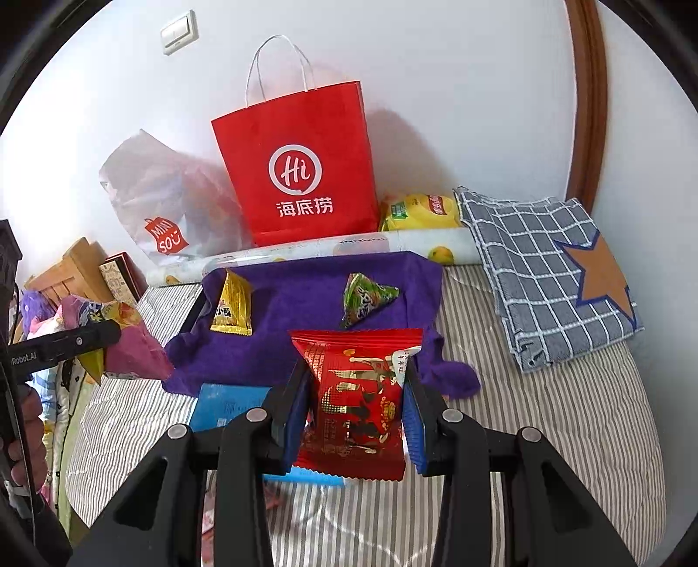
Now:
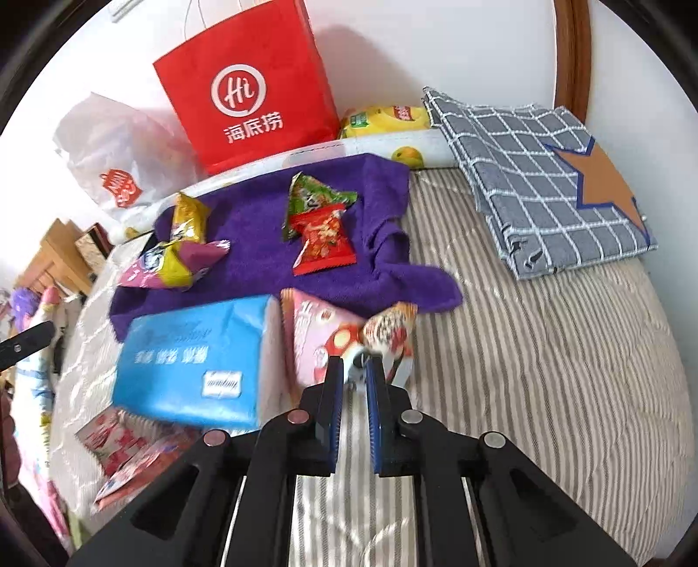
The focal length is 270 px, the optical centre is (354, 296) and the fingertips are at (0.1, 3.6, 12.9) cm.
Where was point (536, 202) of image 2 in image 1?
[543, 304]
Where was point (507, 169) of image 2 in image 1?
[523, 274]
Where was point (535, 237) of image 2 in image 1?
[539, 338]
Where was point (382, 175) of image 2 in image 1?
[423, 277]
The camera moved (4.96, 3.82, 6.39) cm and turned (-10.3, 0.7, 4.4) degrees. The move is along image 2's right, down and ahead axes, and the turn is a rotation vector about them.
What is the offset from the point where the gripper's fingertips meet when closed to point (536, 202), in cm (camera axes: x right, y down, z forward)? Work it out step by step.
Same point in image 1: (543, 304)
Lens distortion: too large to triangulate
Depth ≈ 21.7 cm
Right of the camera ≈ 18.6 cm
Down from the camera ≈ -9.7 cm
Offset = (right, down, depth) - fingertips = (18.6, -9.7, 21.7) - (0.1, 3.6, 12.9) = (18.5, -13.3, 8.8) cm
If I closed now, would that point be between the fingertips? no
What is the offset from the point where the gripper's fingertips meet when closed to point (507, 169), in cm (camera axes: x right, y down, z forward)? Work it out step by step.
Same point in image 1: (523, 274)
Lens distortion: too large to triangulate
Depth ≈ 23.8 cm
Right of the camera ≈ 16.9 cm
Down from the camera ≈ -14.1 cm
Offset = (right, down, depth) - fingertips = (16.9, -14.1, 23.8) - (0.1, 3.6, 12.9) = (16.8, -17.7, 10.9) cm
If I closed now, would that point be between the fingertips? no
